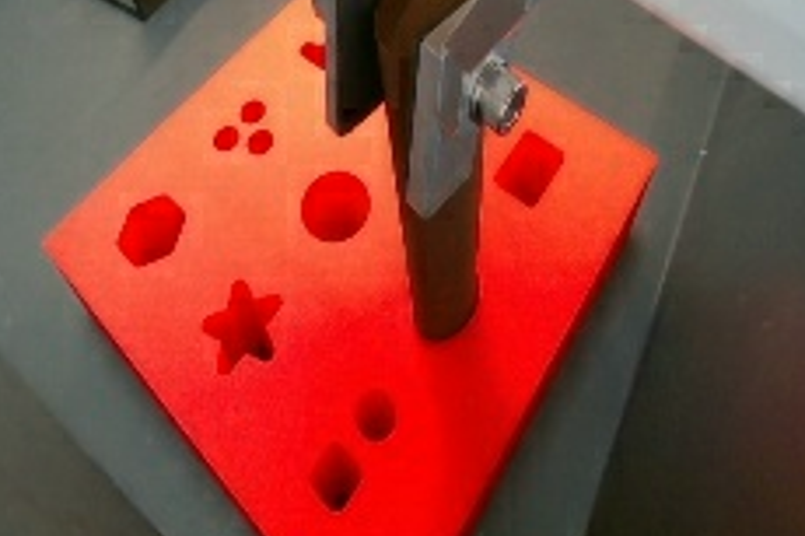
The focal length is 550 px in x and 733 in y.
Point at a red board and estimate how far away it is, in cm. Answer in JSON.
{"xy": [246, 264], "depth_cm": 26.7}
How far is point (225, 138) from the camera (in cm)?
31.4
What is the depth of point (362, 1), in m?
0.131
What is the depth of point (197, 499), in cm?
26.7
